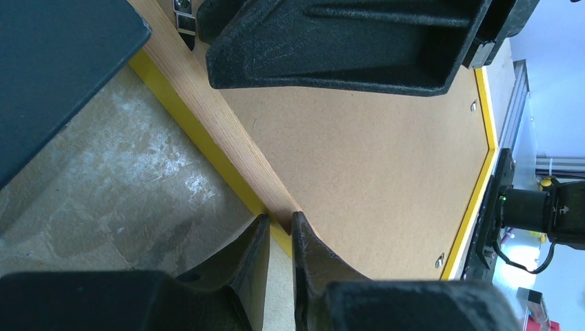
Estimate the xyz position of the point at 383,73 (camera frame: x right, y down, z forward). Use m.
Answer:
(0.029, -0.032, 0.099)

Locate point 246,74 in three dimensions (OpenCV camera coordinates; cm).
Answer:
(-1.5, -2.9, 9.0)

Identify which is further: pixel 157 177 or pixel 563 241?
pixel 563 241

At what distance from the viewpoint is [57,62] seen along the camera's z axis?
0.207 feet

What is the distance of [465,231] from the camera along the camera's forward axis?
1.134 ft

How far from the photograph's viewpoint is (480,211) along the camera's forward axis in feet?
1.457

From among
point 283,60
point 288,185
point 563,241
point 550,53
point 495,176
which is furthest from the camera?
point 550,53

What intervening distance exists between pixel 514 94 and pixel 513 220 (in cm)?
24.7

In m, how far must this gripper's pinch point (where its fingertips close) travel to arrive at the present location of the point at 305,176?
0.032

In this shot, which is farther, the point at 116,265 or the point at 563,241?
the point at 563,241

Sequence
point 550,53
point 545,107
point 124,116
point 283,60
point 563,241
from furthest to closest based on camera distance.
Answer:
point 545,107, point 550,53, point 563,241, point 124,116, point 283,60

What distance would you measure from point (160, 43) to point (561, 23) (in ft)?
2.098

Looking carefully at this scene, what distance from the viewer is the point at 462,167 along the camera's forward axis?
13.53 inches

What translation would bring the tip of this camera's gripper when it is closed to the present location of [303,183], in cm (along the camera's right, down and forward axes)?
(1.2, -1.7, 2.0)

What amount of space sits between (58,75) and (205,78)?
53 millimetres

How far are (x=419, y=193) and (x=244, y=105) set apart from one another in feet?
0.649

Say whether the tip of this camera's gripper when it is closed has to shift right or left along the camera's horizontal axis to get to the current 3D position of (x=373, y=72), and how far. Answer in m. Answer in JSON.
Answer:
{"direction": "right", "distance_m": 0.033}

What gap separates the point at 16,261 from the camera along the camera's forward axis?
0.306ft

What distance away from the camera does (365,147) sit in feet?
0.676

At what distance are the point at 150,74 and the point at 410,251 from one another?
0.814 ft

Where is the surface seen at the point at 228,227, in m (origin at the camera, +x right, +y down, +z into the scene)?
(-0.033, 0.029, 0.146)

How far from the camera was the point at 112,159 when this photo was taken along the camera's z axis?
0.358 feet

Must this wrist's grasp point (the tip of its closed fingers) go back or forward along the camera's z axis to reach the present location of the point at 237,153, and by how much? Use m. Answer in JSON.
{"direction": "back", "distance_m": 0.023}

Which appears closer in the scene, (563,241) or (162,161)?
(162,161)

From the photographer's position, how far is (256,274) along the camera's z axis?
0.301 ft

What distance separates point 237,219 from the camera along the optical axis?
5.85 inches

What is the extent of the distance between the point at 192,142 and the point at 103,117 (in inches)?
1.36
